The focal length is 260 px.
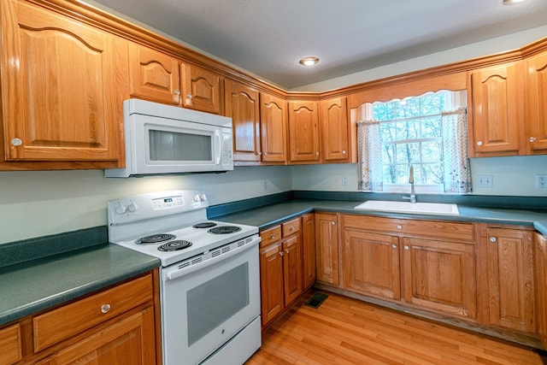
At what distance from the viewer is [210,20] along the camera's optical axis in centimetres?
184

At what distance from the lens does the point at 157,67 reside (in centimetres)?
160

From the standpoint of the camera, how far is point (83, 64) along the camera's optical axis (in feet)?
4.25

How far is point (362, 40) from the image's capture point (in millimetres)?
2201

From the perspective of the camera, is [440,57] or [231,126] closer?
[231,126]

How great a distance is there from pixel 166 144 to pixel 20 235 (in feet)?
2.79

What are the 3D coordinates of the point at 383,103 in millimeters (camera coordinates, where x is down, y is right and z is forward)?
(-855, 1195, 2822)

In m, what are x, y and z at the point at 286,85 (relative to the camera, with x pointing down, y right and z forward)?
(-1.25, 0.17, 3.33)

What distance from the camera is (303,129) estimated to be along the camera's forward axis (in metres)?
2.87

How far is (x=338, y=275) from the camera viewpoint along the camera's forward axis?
2580mm

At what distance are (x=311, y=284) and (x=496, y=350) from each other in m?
1.45

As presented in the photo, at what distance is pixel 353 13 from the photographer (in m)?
1.81

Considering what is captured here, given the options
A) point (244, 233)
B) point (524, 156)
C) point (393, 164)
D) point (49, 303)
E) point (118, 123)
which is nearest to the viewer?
point (49, 303)

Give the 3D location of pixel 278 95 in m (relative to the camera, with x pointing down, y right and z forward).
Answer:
(-0.90, 0.05, 2.69)

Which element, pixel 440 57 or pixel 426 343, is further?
pixel 440 57

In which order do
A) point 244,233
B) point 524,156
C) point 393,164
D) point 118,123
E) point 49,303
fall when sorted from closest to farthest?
point 49,303 → point 118,123 → point 244,233 → point 524,156 → point 393,164

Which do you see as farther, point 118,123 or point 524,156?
point 524,156

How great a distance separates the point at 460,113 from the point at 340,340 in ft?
7.27

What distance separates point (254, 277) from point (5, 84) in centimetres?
164

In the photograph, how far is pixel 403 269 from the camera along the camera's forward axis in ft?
7.32

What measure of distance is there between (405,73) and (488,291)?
1.91 m

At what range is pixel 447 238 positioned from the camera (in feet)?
6.70

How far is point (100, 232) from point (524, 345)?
117 inches
